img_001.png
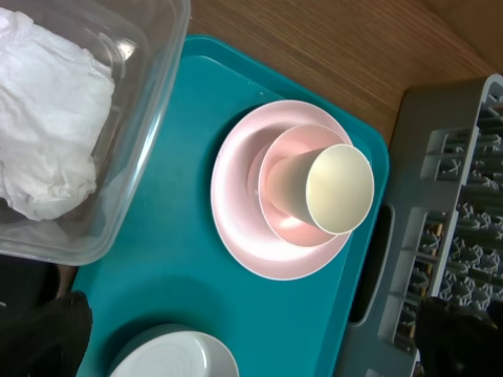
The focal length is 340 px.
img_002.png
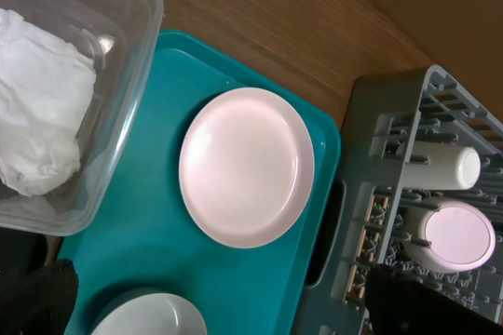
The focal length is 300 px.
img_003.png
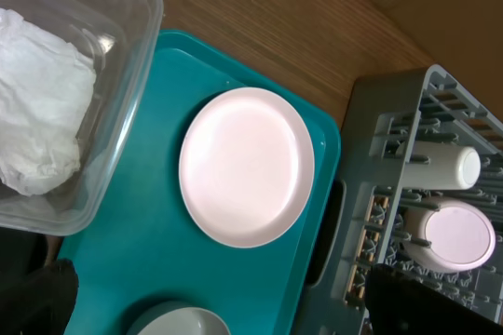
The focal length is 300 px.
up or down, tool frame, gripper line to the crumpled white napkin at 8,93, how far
2.3 centimetres up
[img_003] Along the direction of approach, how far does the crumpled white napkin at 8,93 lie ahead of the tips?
16.1 centimetres
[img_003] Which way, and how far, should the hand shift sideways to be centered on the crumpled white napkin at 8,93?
16.5 centimetres left
